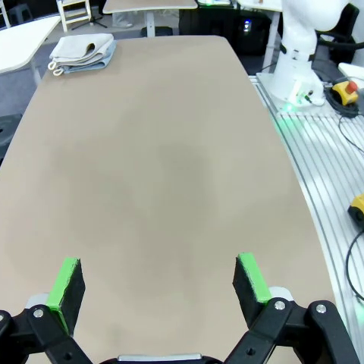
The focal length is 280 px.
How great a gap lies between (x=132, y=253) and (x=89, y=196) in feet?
0.44

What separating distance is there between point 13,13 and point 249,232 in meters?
4.57

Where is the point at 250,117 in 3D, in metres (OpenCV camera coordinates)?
(0.157, -0.147, 0.604)

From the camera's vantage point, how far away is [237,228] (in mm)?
428

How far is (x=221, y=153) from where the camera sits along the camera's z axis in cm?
52.7

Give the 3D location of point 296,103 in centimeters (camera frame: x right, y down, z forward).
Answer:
(38.4, -26.1, 84.4)

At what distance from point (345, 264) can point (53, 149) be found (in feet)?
2.26

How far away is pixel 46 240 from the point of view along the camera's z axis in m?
0.40

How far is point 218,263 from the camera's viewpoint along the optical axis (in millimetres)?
390

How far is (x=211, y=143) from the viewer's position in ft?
1.78

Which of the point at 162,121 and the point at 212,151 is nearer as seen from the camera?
the point at 212,151

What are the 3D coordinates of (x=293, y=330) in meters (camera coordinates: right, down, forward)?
(0.044, 0.055, 0.088)

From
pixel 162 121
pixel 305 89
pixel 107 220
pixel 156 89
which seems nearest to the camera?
pixel 107 220

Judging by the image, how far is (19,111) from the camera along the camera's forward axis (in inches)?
80.22

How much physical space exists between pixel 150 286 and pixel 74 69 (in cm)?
66.7

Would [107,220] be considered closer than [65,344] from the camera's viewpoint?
No

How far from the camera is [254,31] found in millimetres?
1915

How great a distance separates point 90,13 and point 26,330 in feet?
13.68

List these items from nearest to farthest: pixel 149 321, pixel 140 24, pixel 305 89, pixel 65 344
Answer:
pixel 65 344 → pixel 149 321 → pixel 305 89 → pixel 140 24

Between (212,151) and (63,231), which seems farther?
(212,151)

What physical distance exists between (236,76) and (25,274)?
0.68 m

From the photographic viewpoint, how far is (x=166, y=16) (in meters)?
3.03

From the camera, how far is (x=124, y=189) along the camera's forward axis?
1.538ft
